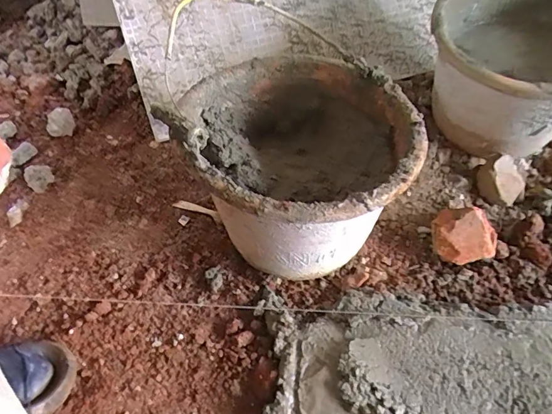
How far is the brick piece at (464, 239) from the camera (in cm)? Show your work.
Edge pixels: (431, 234), (497, 234)
Actual size ≈ 8.9 cm
Size in pixels = 497 - 431 = 66 px
Focal length ≈ 420 px
Depth = focal length × actual size / size in pixels = 420 × 8.9 / 66 = 56.6 cm
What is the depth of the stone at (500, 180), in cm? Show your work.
Edge pixels: (503, 154), (503, 206)
Actual size ≈ 7.6 cm
Size in pixels = 206 - 154 = 52 px
Depth = focal length × actual size / size in pixels = 420 × 7.6 / 52 = 61.4 cm
